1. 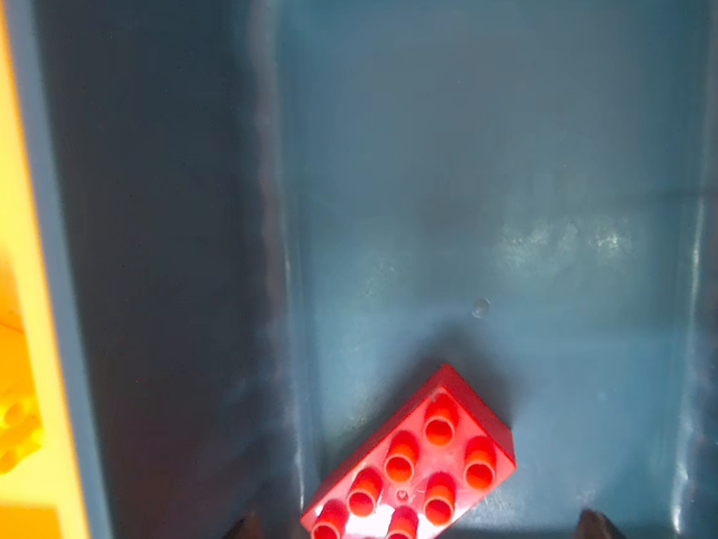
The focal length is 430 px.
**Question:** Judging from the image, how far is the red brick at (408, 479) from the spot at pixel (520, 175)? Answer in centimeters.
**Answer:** ~8.9 cm

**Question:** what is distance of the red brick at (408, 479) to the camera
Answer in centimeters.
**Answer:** ~11.8 cm

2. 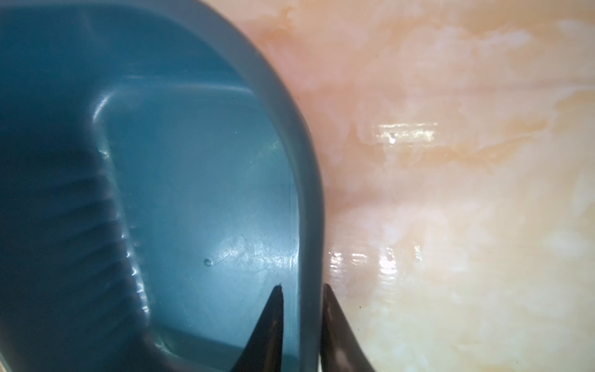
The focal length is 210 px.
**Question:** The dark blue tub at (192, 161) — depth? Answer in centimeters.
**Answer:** ~12.0 cm

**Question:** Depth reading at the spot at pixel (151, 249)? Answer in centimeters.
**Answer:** ~14.9 cm

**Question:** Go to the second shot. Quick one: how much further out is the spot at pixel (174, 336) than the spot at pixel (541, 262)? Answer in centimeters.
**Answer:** ~7.1 cm

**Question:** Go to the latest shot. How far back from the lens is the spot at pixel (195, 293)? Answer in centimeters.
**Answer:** ~15.5 cm

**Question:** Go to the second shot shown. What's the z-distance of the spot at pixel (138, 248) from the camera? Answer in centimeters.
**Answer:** ~15.2 cm

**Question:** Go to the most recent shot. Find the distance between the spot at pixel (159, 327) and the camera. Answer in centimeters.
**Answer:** ~17.5 cm

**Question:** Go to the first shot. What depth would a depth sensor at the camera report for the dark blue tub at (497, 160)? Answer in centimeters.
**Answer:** ~12.4 cm

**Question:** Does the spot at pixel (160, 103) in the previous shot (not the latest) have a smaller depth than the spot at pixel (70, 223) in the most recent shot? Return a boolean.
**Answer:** true

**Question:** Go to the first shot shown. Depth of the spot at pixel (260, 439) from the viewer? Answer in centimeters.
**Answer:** ~14.1 cm

